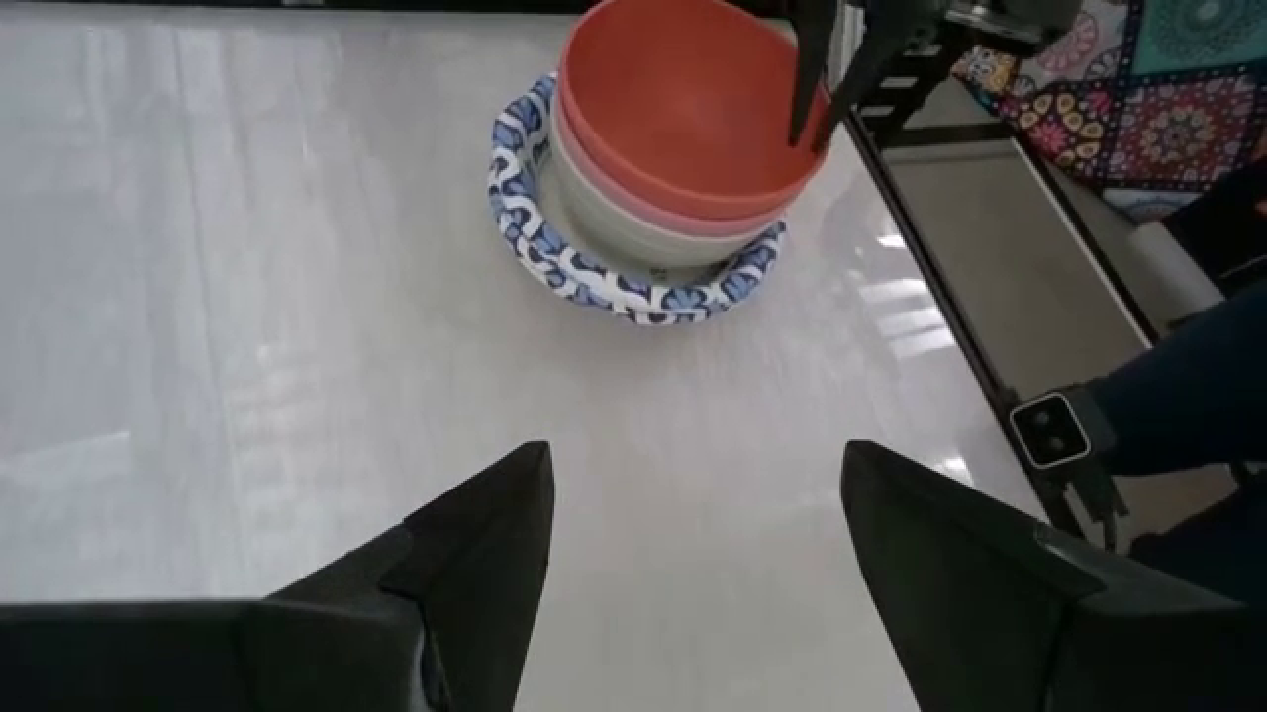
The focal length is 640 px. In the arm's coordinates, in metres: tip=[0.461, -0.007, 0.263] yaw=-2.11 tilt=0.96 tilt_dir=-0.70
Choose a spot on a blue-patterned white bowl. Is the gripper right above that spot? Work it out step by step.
Blue-patterned white bowl: at (654, 303)
Spot straight below the gripper: (551, 679)
Offset right in the picture ~ 0.035 m
Offset up in the picture ~ 0.179 m
Picture right, in the arm's axes = (cos(yaw), sin(yaw)) = (cos(-2.11), sin(-2.11)) = (-0.513, -0.858)
Picture up, in the arm's axes = (-sin(yaw), cos(yaw)) = (0.858, -0.513)
Move = offset right * picture right + offset up * picture up = 0.035 * (-0.513, -0.858) + 0.179 * (0.858, -0.513) = (0.136, -0.122) m
Goal = tip + move = (0.461, -0.007) + (0.136, -0.122) = (0.597, -0.129) m
Length of the move = sqrt(0.136**2 + (-0.122)**2) = 0.183 m
Lined up (within 0.02 m)? 0.183 >= 0.02, so no
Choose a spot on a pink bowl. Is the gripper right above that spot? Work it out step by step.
Pink bowl: at (693, 226)
Spot straight below the gripper: (551, 679)
Offset right in the picture ~ 0.046 m
Offset up in the picture ~ 0.199 m
Picture right, in the arm's axes = (cos(yaw), sin(yaw)) = (cos(-2.11), sin(-2.11)) = (-0.513, -0.858)
Picture up, in the arm's axes = (-sin(yaw), cos(yaw)) = (0.858, -0.513)
Move = offset right * picture right + offset up * picture up = 0.046 * (-0.513, -0.858) + 0.199 * (0.858, -0.513) = (0.147, -0.142) m
Goal = tip + move = (0.461, -0.007) + (0.147, -0.142) = (0.608, -0.149) m
Length of the move = sqrt(0.147**2 + (-0.142)**2) = 0.204 m
Lined up (within 0.02 m)? 0.204 >= 0.02, so no
